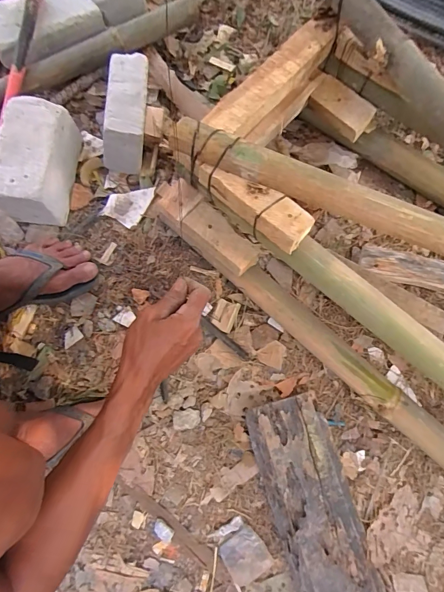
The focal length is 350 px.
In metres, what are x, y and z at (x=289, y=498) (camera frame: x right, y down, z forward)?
(0.109, 0.330, 0.536)

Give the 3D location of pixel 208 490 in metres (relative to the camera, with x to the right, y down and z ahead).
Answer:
(-0.024, 0.340, 0.581)

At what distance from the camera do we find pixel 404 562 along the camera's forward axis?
55.1 centimetres

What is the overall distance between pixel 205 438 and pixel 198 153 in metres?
0.464

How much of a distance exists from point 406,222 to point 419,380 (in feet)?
0.978

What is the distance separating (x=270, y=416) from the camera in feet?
1.899

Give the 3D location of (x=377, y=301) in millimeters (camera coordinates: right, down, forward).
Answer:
(234, 10, 524)

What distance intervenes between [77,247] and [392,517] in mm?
752

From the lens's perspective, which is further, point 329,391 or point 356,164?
point 356,164

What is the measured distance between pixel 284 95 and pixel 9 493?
663mm

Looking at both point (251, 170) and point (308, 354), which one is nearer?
point (251, 170)

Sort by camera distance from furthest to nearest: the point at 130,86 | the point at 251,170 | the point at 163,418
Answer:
the point at 130,86
the point at 163,418
the point at 251,170

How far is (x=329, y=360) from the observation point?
604 millimetres

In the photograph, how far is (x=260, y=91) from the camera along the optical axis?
58.9 cm

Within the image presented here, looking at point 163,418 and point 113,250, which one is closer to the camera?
point 163,418

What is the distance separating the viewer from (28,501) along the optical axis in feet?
0.761

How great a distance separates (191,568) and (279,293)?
49.6 centimetres

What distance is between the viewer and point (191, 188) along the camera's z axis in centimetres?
63.4

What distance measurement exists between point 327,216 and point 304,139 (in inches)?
6.98

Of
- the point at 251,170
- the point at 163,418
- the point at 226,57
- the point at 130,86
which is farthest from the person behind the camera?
the point at 226,57

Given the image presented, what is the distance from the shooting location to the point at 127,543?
0.564 meters

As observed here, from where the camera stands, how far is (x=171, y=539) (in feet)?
1.809

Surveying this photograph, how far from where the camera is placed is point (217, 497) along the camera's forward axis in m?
0.578
